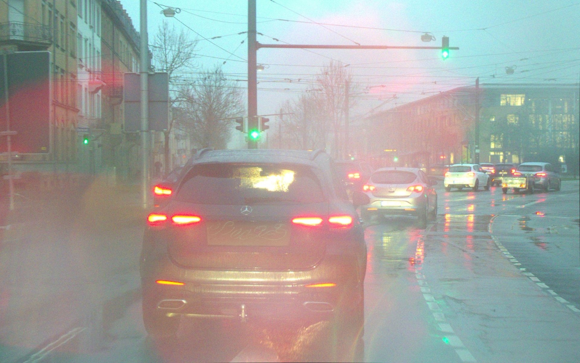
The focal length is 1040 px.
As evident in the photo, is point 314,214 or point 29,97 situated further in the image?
point 29,97

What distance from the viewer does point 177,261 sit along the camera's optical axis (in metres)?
7.75

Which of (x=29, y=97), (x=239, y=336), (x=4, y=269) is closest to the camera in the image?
(x=239, y=336)

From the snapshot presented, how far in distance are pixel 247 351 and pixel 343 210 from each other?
4.11 ft

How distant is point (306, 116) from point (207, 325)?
171 centimetres

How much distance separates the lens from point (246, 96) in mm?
7736

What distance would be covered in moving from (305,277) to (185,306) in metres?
0.91

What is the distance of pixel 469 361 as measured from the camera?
26.3 ft

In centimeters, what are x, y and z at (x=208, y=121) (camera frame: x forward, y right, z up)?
(773, -60, 41)

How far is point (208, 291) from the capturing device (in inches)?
301

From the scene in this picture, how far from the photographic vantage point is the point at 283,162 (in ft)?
25.4

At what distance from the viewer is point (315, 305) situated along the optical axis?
7.61 m

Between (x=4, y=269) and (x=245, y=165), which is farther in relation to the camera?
(x=4, y=269)

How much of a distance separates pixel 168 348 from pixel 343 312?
1332 mm

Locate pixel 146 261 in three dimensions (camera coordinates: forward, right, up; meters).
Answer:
(7.67, -1.05, -0.62)

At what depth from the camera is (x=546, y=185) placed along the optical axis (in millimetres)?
52063

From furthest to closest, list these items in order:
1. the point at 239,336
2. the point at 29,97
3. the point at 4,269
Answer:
the point at 29,97, the point at 4,269, the point at 239,336

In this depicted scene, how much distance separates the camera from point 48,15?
55956mm

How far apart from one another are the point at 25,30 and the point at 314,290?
5026 cm

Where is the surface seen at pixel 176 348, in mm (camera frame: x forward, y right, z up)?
(7725, -834, -1265)

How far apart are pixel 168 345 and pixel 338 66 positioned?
2424 millimetres

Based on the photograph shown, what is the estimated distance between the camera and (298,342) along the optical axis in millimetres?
7633

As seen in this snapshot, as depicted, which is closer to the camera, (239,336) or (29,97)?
(239,336)
